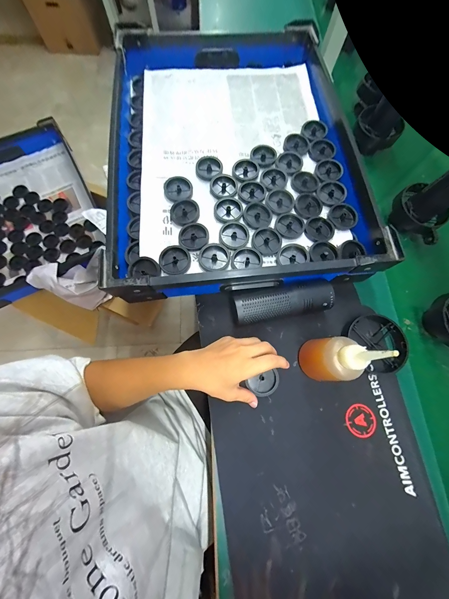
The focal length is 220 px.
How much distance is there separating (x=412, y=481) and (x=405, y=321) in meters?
0.252

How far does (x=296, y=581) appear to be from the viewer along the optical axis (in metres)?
0.294

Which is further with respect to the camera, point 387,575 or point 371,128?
point 371,128

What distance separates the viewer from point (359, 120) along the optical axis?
1.683 ft

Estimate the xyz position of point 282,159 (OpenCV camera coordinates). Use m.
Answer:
(0.121, -0.291, 0.464)

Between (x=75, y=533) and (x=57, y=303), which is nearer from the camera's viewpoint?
(x=75, y=533)

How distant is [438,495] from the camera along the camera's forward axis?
33.2 centimetres

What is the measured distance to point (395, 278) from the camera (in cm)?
45.7

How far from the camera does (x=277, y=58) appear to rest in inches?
22.29

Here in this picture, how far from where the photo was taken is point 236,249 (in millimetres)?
394

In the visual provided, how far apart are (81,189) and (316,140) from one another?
93.3 cm

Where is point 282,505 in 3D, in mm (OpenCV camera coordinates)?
(84, 297, 323)

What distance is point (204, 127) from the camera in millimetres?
484

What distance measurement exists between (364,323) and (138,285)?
0.384 m

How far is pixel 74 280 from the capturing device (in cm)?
76.1

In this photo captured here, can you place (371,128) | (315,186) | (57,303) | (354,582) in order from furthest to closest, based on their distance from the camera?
1. (57,303)
2. (371,128)
3. (315,186)
4. (354,582)

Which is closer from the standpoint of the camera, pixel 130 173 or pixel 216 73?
pixel 130 173

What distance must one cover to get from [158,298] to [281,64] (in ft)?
2.212

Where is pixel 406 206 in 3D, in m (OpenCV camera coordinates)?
(0.359, -0.183, 0.443)

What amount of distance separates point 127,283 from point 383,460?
47.1 cm

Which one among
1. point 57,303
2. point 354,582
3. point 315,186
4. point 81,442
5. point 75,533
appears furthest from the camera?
point 57,303

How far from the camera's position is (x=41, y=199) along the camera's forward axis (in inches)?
36.29

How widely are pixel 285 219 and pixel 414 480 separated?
18.12 inches
